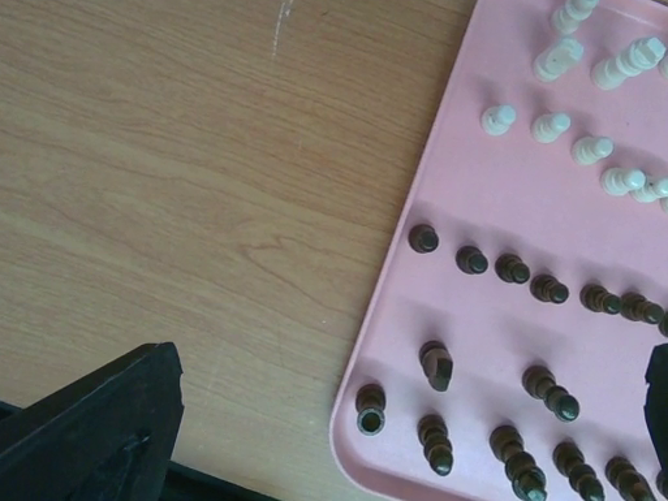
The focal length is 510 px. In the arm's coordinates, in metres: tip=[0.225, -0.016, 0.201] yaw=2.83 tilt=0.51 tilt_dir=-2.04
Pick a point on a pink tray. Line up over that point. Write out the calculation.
Pink tray: pixel (498, 194)
Where the gripper would land: (383, 278)
Offset right in the image ≈ 0.064 m
Offset up in the image ≈ 0.046 m
Image right, in the arm's axes = (cos(yaw), sin(yaw)) = (cos(2.83), sin(2.83)) = (-0.952, 0.307)
Image up, in the arm's axes = (-sin(yaw), cos(yaw)) = (-0.307, -0.952)
Move = offset right * image right + offset up * image up = 0.064 * (-0.952, 0.307) + 0.046 * (-0.307, -0.952) = (-0.075, -0.024) m
Goal = tip + move = (0.225, -0.016) + (-0.075, -0.024) = (0.150, -0.040) m
Length of the move = sqrt((-0.075)^2 + (-0.024)^2) = 0.079 m
Lined up before the move (within 0.02 m)? 0.079 >= 0.02, so no
